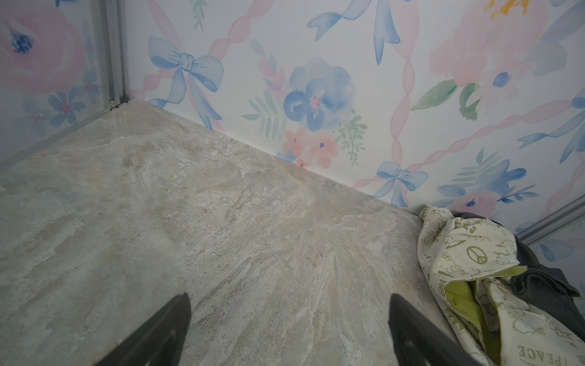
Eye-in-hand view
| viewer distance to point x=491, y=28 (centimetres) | 37 |
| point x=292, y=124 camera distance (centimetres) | 48 |
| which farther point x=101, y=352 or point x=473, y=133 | point x=473, y=133 |
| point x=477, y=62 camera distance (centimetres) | 40 |
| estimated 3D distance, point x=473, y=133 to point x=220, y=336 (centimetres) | 64 |
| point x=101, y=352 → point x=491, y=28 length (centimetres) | 69 |
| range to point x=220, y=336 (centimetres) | 21 |
